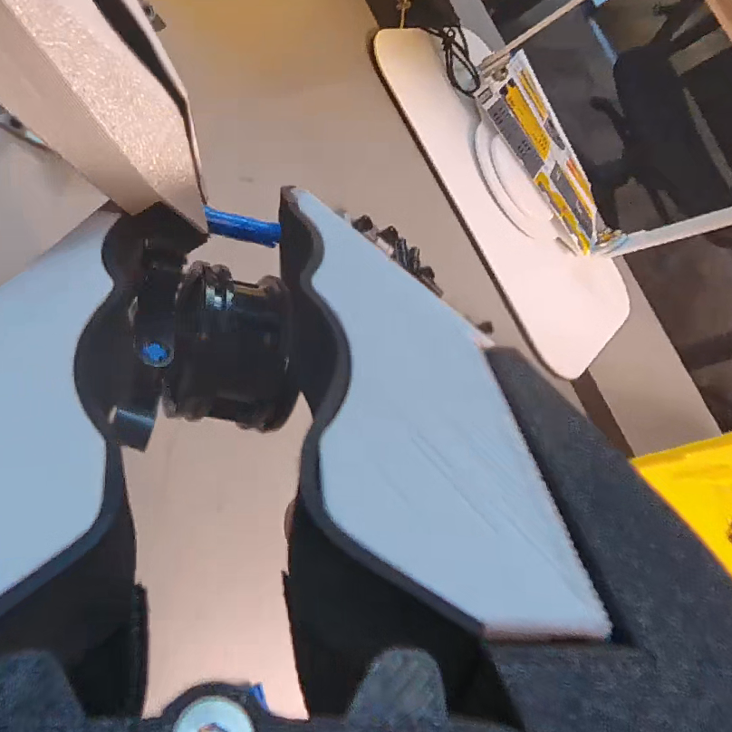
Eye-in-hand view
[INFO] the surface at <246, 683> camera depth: 21.7 cm
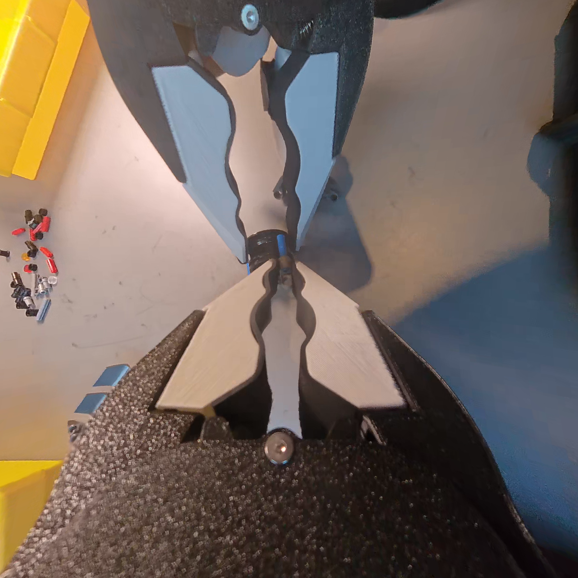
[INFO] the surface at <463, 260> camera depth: 15.0 cm
